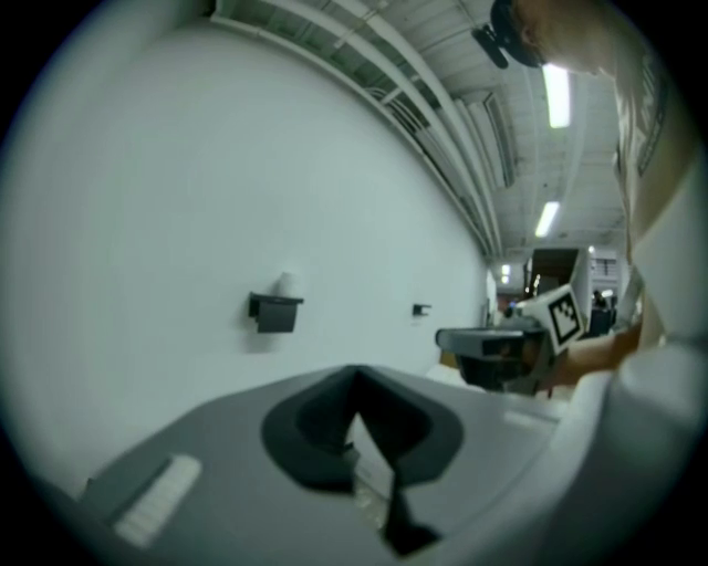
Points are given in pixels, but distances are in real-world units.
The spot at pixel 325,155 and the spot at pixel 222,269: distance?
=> Going straight from the spot at pixel 325,155 to the spot at pixel 222,269 covers 704 millimetres.
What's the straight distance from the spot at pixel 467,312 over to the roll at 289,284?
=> The Euclidean distance from the spot at pixel 467,312 to the roll at 289,284 measures 2863 millimetres.
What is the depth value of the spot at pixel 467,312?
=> Relative to the camera, the spot at pixel 467,312 sits at a depth of 2452 millimetres.
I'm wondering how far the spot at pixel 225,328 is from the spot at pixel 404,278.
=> The estimated distance from the spot at pixel 225,328 to the spot at pixel 404,278 is 1058 millimetres.
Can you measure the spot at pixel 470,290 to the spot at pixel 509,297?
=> The estimated distance from the spot at pixel 509,297 to the spot at pixel 470,290 is 4933 millimetres.
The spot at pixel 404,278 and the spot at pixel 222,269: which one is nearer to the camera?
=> Out of the spot at pixel 404,278 and the spot at pixel 222,269, closest to the camera is the spot at pixel 222,269.
